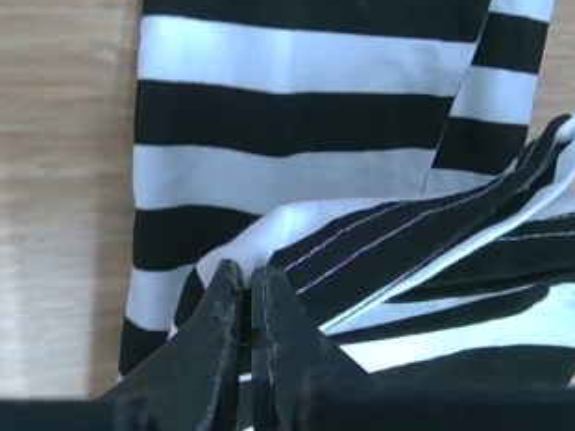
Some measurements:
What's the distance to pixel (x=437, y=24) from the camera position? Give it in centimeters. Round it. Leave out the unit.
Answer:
24
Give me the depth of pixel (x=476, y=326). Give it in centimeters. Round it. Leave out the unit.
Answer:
20
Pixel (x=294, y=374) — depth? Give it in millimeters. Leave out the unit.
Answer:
88
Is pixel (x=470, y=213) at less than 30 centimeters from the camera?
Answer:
yes
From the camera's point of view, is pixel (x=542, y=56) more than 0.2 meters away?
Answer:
yes
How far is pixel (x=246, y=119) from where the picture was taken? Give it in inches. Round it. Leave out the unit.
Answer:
9
